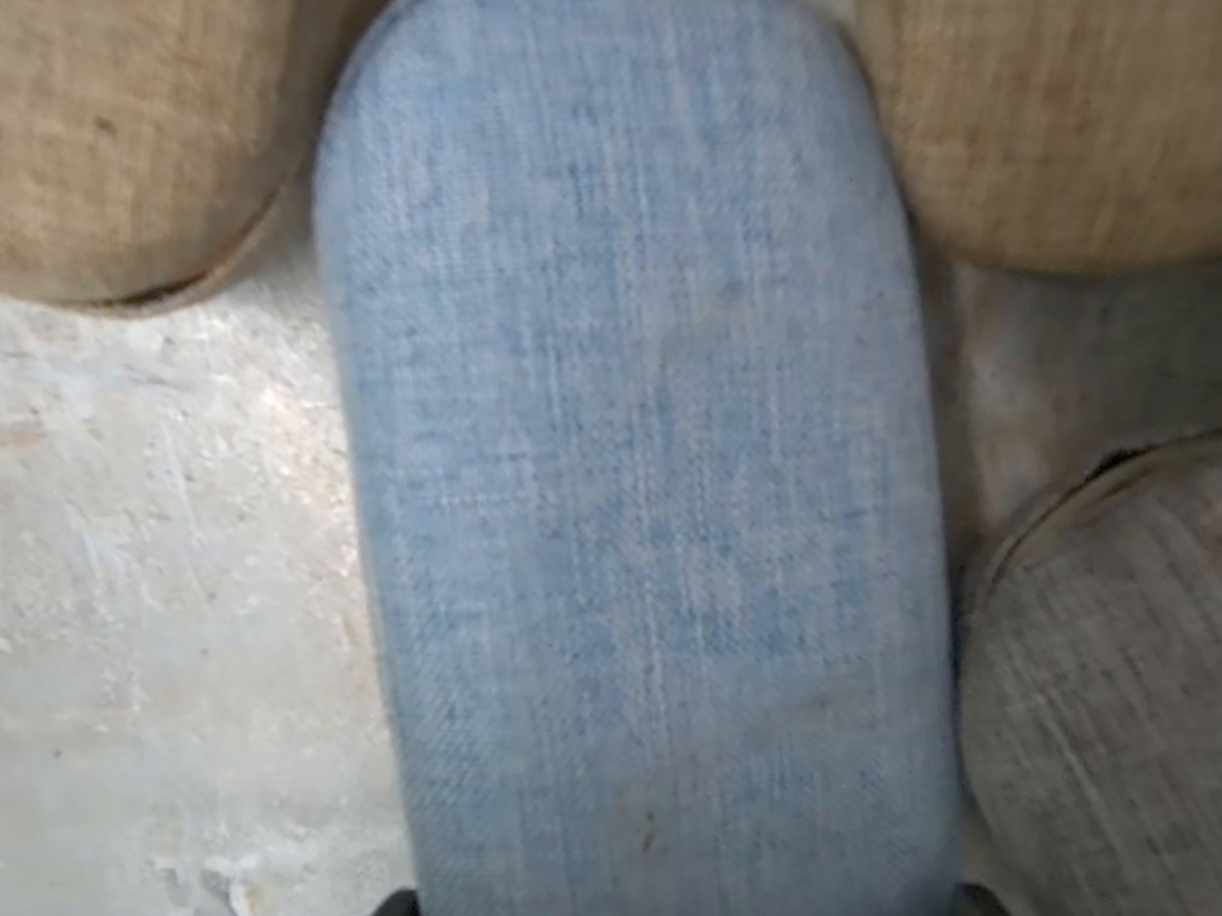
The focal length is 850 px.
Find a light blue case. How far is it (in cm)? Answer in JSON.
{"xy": [630, 424], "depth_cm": 8.1}
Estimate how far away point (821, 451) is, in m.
0.084
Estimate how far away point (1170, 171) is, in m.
0.081
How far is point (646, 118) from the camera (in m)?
0.078
